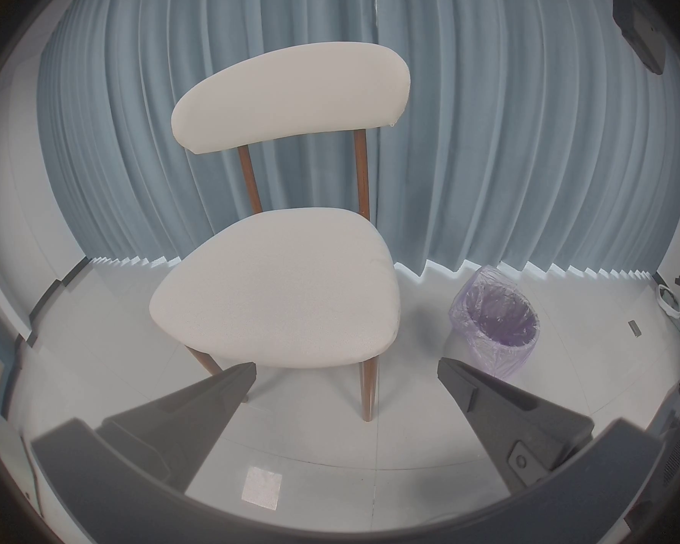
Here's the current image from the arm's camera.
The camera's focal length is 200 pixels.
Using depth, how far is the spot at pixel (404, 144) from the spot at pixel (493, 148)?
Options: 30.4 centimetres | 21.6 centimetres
30.4 centimetres
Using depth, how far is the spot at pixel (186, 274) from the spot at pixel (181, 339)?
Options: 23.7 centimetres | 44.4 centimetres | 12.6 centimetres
12.6 centimetres
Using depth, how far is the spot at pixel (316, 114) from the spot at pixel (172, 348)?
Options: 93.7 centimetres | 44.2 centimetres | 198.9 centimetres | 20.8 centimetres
93.7 centimetres
